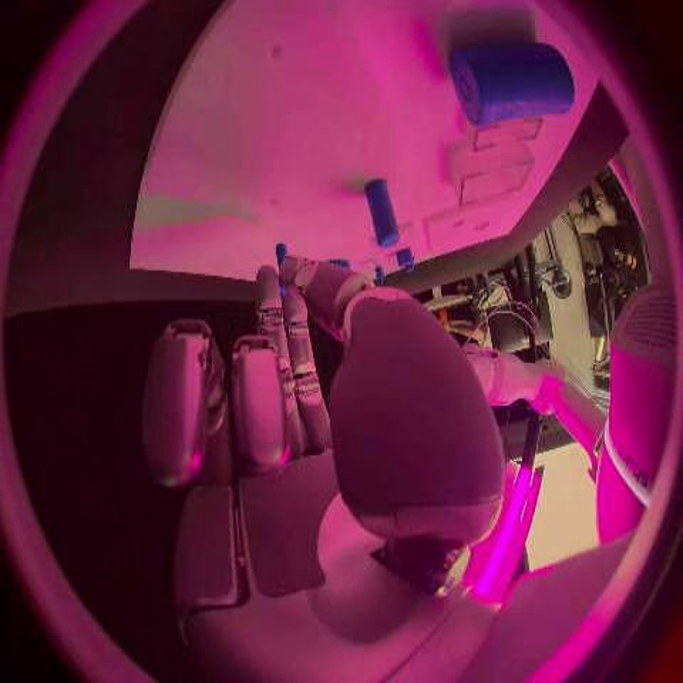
**What distance is the spot at pixel [443, 212] from the camera at?
(A) 18.0 centimetres (B) 28.7 centimetres**
A

**Please compute the straight-line distance between the spot at pixel [478, 165] and the spot at pixel [303, 202].
(A) 26.4 centimetres (B) 3.7 centimetres (C) 7.1 centimetres (D) 13.7 centimetres**
D

**is the spot at pixel [481, 225] behind the spot at pixel [303, 202] depth-wise
(A) No (B) Yes**
B

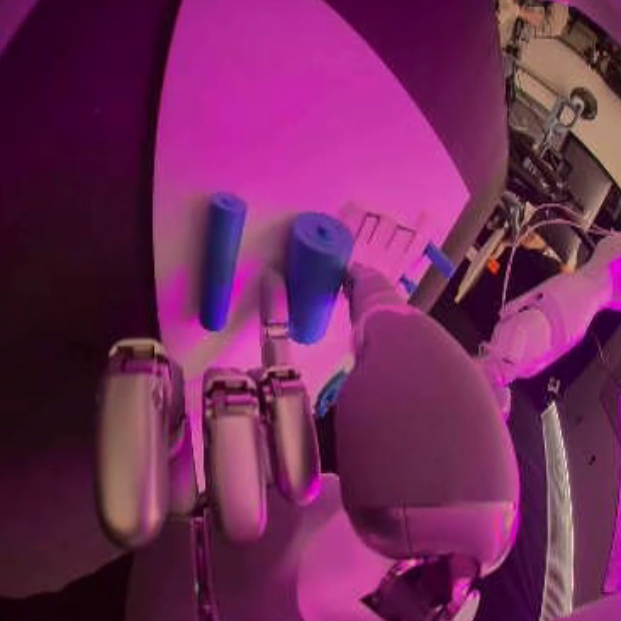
**What distance is the thin blue tube at [221, 257] from the camera at?
(A) 8.4 centimetres (B) 4.1 centimetres (C) 17.1 centimetres (D) 35.0 centimetres**
A

**Please compute the straight-line distance between the board at [257, 111] and the thin blue tube at [221, 257].
(A) 2.3 centimetres (B) 1.1 centimetres (C) 0.6 centimetres (D) 4.6 centimetres**
D

**is the thick blue tube at [318, 274] behind the board at [257, 111] depth-wise
(A) Yes (B) No**
A

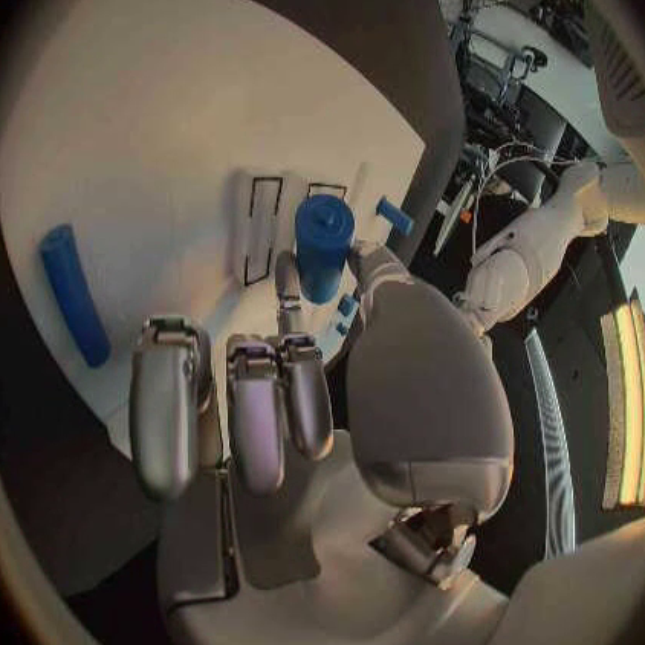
**What distance is the spot at pixel [268, 320] from the camera at?
(A) 49.0 centimetres (B) 29.8 centimetres (C) 18.1 centimetres**
C

**Please compute the straight-line distance between the spot at pixel [254, 171] and the spot at pixel [453, 133].
(A) 93.2 centimetres (B) 22.5 centimetres (C) 45.8 centimetres (D) 189.7 centimetres**
C

**is the spot at pixel [453, 133] behind the spot at pixel [164, 286] depth-wise
(A) No (B) Yes**
B

